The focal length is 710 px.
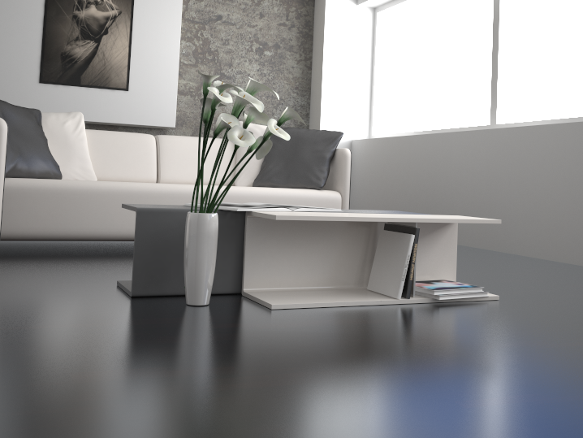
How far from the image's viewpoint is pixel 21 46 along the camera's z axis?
19.8 feet

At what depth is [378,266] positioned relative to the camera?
2.82 meters

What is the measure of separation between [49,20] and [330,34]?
2652 millimetres

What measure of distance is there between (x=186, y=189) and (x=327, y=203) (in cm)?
92

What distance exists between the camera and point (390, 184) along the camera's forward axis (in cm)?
647

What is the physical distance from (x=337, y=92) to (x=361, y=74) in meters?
0.34

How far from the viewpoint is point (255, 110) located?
2515 mm

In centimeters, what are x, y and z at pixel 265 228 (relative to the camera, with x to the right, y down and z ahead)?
(-10, 3, 273)

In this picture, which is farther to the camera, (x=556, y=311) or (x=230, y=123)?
(x=556, y=311)

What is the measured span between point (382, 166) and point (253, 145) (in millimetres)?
4210

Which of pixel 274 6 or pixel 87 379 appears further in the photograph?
pixel 274 6

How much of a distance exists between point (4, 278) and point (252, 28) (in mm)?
4705

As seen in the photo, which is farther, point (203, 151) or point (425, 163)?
point (425, 163)

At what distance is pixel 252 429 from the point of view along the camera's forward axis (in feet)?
4.27

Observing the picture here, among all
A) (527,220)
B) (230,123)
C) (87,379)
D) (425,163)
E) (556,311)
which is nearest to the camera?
(87,379)

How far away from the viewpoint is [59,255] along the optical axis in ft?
12.4

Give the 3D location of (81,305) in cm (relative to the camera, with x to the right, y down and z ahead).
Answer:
(-68, 27, 242)

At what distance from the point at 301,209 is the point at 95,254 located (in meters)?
1.51

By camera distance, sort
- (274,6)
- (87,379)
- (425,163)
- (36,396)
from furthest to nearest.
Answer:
(274,6) → (425,163) → (87,379) → (36,396)

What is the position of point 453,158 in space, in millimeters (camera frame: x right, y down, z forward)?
(1268, -468, 5528)

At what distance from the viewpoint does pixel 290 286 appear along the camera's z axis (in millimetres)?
2789

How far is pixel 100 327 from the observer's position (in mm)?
2094

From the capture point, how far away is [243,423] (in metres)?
1.33
